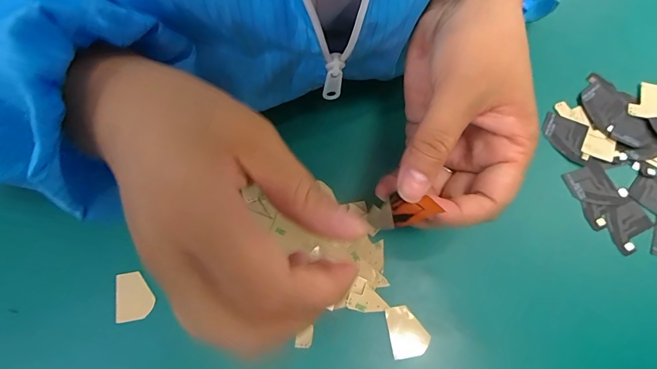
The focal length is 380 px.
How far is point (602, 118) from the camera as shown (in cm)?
27.6

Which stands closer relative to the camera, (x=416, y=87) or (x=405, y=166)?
(x=405, y=166)

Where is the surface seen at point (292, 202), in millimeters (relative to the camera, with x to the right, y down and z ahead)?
(-15, 7, 152)

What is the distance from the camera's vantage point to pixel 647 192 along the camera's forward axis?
261mm

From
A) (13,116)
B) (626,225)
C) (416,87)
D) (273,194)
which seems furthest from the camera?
(626,225)

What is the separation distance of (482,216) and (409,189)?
0.04 m

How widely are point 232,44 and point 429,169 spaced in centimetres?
12.3

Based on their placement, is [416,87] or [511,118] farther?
[416,87]

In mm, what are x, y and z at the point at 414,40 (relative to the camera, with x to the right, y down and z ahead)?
(50, -84, 221)

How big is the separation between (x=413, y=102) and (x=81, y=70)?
6.86 inches

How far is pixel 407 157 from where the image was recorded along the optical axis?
0.19 meters

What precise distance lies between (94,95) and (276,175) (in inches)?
3.39

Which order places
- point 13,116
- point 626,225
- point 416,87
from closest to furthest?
point 13,116, point 416,87, point 626,225

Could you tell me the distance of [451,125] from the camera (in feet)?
0.58

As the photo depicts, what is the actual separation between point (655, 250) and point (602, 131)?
8.6 cm

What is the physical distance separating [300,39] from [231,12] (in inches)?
1.35

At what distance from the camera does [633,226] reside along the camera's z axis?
25.3 centimetres

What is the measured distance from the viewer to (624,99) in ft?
0.93

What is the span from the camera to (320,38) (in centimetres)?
18.2

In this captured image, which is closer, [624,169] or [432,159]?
[432,159]

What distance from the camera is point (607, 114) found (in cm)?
27.6

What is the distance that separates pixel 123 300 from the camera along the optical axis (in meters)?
0.24

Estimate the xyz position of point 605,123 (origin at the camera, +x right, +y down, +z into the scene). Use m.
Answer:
(0.200, -0.044, 0.275)
